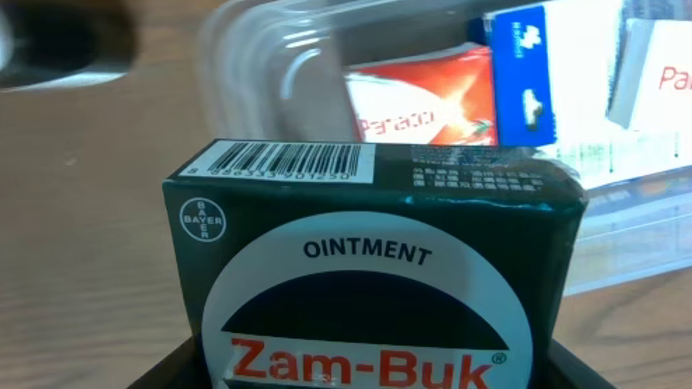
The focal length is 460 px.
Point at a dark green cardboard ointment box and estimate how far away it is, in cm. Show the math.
Location: (372, 255)
Edge pixels: (182, 290), (558, 300)
Span in pixels = √((558 − 182)² + (300 − 290)²) = 376 px
Physical span ≈ 5.8 cm
Distance = focal length × physical span / span in pixels = 460 × 5.8 / 376 = 7.1 cm
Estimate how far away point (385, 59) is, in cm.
24.7
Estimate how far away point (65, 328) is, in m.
0.268
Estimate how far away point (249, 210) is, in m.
0.066
